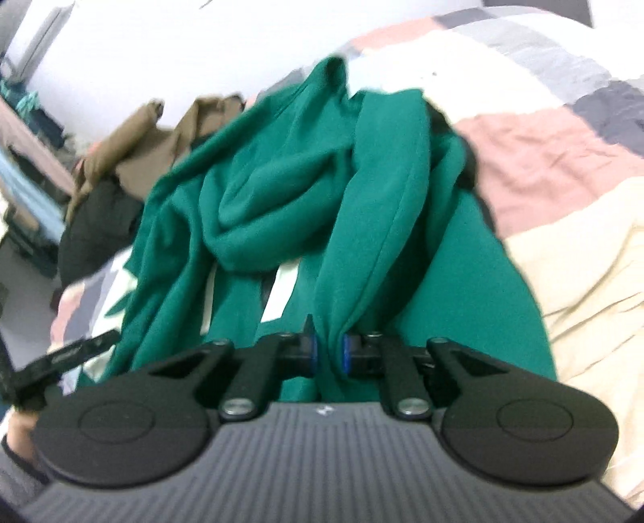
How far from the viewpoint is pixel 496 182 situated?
24.5cm

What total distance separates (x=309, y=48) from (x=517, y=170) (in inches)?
65.51

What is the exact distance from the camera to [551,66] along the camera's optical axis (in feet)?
1.024

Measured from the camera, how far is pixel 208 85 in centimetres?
155.5

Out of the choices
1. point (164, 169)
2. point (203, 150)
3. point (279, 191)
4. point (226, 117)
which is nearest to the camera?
point (279, 191)

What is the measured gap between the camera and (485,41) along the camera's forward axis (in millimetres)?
429

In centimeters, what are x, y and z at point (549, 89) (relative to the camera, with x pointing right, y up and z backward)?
(31.1, 22.3, -28.9)

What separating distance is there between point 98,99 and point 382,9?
6.289 feet

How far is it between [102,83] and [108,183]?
1.536 meters

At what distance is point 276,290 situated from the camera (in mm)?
264

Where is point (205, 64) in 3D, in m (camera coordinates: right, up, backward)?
(-0.719, 1.101, -1.457)

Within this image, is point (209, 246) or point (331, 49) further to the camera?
point (331, 49)

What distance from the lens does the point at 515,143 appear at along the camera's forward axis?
25.7 centimetres

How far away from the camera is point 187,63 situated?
4.684 feet

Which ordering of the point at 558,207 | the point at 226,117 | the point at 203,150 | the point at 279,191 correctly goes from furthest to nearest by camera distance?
the point at 226,117 → the point at 203,150 → the point at 279,191 → the point at 558,207

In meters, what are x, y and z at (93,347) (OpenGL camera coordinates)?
(-0.242, -0.103, -0.234)

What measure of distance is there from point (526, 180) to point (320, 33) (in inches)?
65.89

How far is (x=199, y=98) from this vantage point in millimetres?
676

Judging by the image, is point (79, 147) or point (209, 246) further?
point (79, 147)

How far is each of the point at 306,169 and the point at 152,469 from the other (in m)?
0.259

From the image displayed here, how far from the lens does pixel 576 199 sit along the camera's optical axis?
18.8 centimetres

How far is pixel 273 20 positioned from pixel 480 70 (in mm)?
1478

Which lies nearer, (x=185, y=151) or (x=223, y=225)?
(x=223, y=225)
